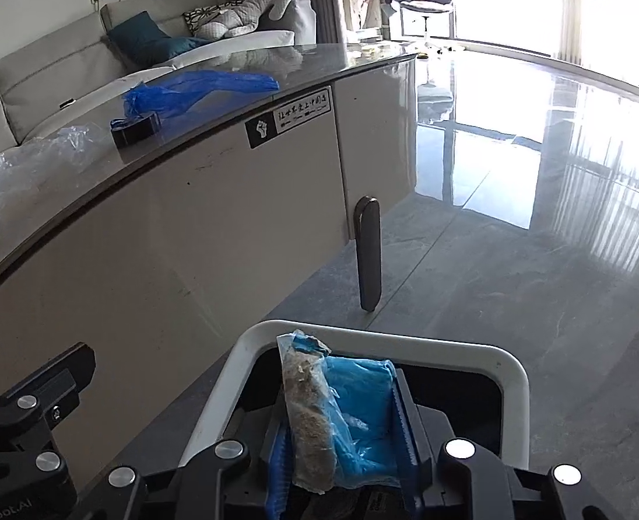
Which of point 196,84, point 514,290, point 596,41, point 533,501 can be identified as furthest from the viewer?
point 596,41

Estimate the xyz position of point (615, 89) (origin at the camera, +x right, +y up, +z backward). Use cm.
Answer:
(260.5, 165.7, -212.4)

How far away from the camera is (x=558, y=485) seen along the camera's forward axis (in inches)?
2.08

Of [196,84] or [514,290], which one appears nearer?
[196,84]

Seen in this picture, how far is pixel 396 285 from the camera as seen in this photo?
68.9 centimetres

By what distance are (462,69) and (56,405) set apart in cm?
287.7

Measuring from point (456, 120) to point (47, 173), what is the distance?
148.7 centimetres

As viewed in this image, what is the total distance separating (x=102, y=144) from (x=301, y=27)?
77.84 inches

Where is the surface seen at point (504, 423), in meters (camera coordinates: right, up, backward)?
(0.115, -0.100, -0.184)

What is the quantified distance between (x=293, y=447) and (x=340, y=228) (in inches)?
16.76

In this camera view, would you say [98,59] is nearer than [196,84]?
No

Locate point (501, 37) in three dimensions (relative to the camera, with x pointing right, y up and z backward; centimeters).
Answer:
(178.3, 234.0, -279.3)

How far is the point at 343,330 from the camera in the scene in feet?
0.83

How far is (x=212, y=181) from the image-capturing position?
316 millimetres

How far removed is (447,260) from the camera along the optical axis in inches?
28.43

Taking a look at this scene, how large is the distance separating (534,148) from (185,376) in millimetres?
1352

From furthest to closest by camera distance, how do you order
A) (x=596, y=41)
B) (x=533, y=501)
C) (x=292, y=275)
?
(x=596, y=41) > (x=292, y=275) > (x=533, y=501)

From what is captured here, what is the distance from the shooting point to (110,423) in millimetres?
301

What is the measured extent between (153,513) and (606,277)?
0.87 metres

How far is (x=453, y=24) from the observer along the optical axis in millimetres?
3009

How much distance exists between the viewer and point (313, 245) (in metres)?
0.47

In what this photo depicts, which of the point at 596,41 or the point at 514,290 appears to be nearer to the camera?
the point at 514,290

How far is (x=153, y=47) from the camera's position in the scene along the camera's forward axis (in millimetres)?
1558
